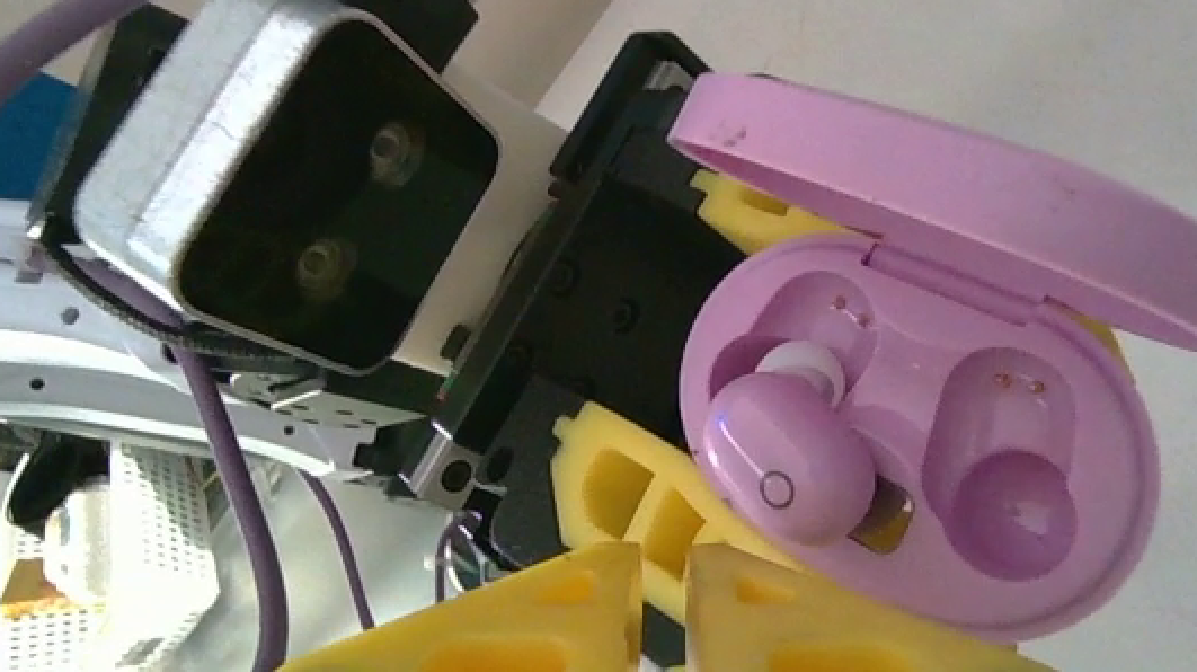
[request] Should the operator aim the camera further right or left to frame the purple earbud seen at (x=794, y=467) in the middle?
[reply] right
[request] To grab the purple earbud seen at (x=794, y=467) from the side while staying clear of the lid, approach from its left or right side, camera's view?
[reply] left
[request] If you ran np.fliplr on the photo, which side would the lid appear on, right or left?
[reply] left
